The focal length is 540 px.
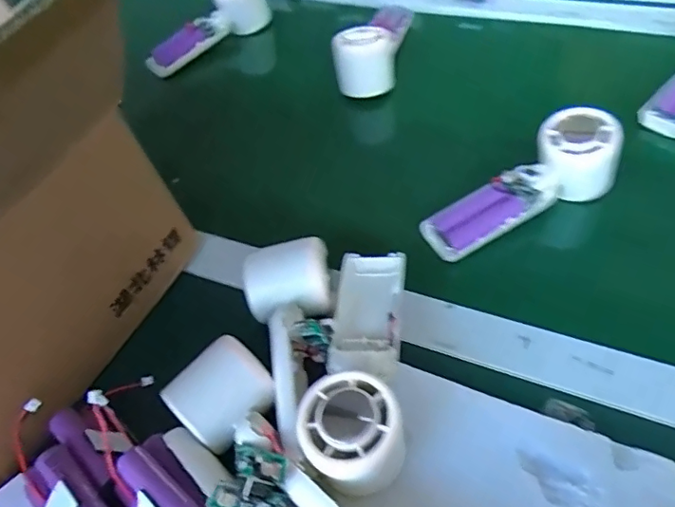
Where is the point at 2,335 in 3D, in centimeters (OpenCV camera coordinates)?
(-21.3, 5.2, 35.3)

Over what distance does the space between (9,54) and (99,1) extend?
0.062 meters

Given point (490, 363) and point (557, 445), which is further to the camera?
point (490, 363)

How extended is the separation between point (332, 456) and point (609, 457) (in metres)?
0.161

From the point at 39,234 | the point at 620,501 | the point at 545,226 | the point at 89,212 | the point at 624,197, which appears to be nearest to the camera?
the point at 620,501

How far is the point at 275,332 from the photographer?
0.344 m

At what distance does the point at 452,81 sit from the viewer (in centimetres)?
80.0

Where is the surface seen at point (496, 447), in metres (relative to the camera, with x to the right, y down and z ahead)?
(0.094, 0.115, 0.314)

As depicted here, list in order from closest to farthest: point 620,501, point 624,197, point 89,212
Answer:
point 620,501, point 89,212, point 624,197

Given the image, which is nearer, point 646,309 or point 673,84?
point 673,84

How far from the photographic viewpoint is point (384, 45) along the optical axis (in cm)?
54.4

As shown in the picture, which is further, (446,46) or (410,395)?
(446,46)

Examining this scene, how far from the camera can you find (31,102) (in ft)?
0.818

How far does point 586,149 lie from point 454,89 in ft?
1.427

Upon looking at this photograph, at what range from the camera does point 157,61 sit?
2.127 ft

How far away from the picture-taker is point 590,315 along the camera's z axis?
1.999ft

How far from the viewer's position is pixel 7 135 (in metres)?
0.247

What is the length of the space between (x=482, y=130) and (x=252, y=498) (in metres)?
0.706

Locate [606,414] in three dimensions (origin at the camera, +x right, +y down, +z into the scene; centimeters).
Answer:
(16.6, 10.0, 32.5)

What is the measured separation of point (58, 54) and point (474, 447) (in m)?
0.299

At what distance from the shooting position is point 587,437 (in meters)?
0.313

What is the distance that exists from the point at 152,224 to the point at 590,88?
2.309 feet

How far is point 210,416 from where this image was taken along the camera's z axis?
1.065 ft
